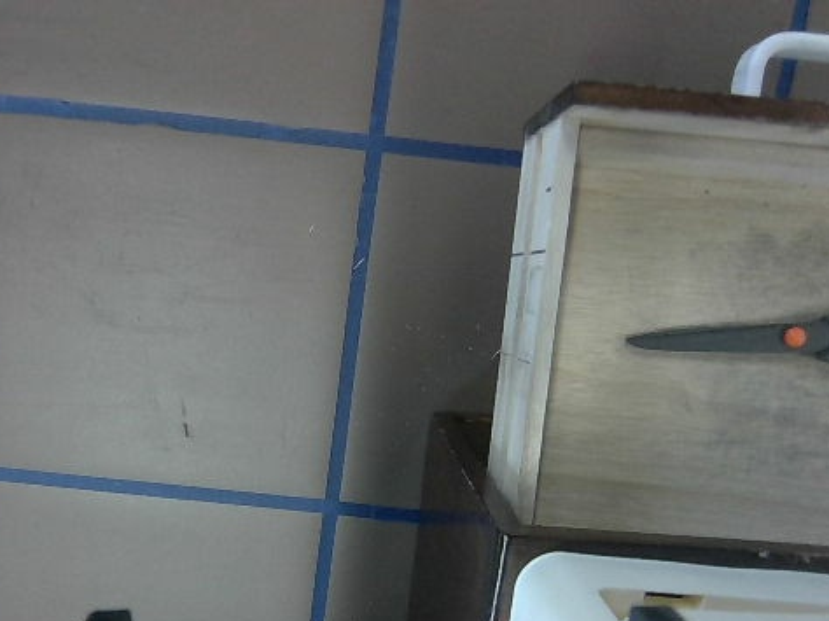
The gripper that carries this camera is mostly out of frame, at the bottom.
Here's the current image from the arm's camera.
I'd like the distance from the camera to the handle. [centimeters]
34.6 cm
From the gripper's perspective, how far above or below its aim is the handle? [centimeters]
15.5 cm up
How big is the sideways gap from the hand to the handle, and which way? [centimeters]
18.2 cm right
